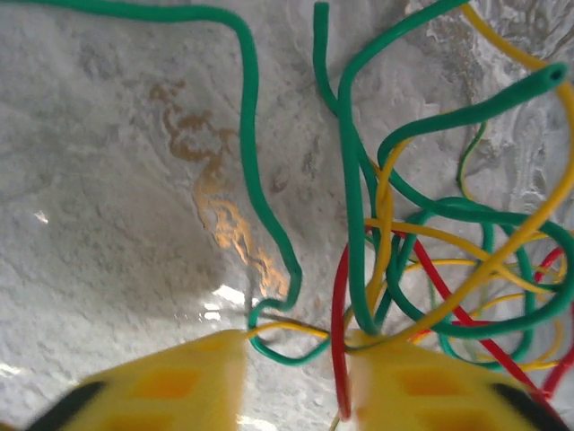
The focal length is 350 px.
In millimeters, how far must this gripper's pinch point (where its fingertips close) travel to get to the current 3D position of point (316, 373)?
50

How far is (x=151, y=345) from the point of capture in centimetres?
10.3

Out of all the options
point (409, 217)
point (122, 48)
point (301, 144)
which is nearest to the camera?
point (122, 48)

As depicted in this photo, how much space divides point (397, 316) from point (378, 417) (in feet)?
0.243

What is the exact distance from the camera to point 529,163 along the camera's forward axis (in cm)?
12.5

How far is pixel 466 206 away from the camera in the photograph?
0.121m

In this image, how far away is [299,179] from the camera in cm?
9.6

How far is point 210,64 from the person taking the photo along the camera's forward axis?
0.076 metres

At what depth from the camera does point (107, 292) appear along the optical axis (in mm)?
91

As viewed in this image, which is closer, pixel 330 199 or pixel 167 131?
pixel 167 131

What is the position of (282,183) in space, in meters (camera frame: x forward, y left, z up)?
(0.095, 0.003, 0.009)

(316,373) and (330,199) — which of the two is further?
(316,373)

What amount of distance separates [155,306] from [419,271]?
0.299ft

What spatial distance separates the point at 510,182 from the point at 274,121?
9.3 centimetres

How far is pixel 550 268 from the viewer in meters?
0.158

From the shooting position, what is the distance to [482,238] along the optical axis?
134 mm

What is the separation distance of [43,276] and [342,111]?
0.083 m

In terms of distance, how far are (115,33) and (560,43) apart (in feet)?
0.407

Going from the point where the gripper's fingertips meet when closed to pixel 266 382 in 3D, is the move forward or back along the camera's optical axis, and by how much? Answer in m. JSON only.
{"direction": "forward", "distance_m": 0.034}

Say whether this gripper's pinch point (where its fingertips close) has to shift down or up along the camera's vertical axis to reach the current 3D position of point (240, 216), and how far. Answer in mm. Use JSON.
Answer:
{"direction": "up", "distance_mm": 35}

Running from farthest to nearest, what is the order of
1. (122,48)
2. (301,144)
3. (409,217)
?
(409,217) > (301,144) > (122,48)

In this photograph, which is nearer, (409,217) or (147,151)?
(147,151)

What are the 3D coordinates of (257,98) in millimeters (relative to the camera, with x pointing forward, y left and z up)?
(83, 8, 28)

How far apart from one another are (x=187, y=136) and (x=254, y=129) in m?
0.016

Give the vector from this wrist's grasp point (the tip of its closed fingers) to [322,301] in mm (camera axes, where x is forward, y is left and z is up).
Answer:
(26, -9, 6)

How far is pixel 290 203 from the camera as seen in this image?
9.8 cm

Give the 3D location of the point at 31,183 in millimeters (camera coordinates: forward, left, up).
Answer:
(74, 55, 7)
